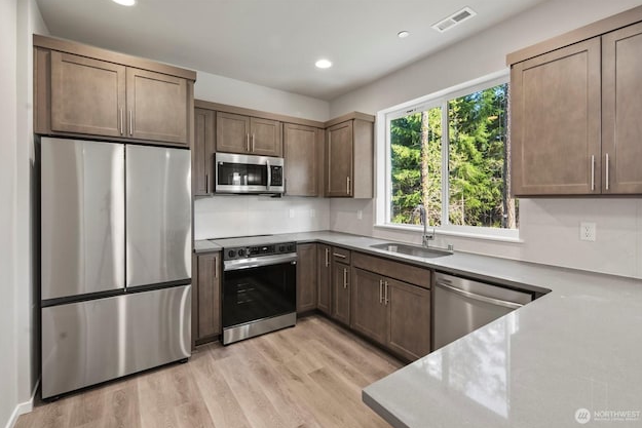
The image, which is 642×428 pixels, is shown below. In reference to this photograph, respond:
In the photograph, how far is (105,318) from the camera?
2240mm

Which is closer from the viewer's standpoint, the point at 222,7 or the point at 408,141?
the point at 222,7

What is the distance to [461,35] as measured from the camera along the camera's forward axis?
260cm

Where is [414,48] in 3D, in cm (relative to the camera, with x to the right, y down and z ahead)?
(86, -151, 283)

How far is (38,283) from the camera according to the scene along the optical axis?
6.91ft

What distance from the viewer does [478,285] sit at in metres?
1.97

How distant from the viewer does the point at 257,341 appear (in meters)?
2.97

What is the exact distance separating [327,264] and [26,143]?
102 inches

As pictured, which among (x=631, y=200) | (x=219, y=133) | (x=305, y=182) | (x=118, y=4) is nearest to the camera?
(x=631, y=200)

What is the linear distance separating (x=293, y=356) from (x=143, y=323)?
1229 mm

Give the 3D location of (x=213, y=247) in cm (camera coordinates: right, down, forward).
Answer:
(-99, 31, 285)

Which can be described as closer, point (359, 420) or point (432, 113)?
point (359, 420)

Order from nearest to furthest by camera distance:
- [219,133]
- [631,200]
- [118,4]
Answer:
[631,200] → [118,4] → [219,133]

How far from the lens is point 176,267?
2497 millimetres

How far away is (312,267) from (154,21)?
2649mm

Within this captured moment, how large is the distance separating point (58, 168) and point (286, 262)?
196cm

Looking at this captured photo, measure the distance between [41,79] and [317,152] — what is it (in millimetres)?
2564

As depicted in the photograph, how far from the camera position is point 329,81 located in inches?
144

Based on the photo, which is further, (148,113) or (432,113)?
(432,113)

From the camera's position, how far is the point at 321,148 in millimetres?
3891

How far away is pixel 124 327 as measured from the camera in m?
2.31

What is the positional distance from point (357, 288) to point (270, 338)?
986 millimetres

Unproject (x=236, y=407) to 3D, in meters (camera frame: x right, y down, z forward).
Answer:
(-0.55, 1.27, 2.02)
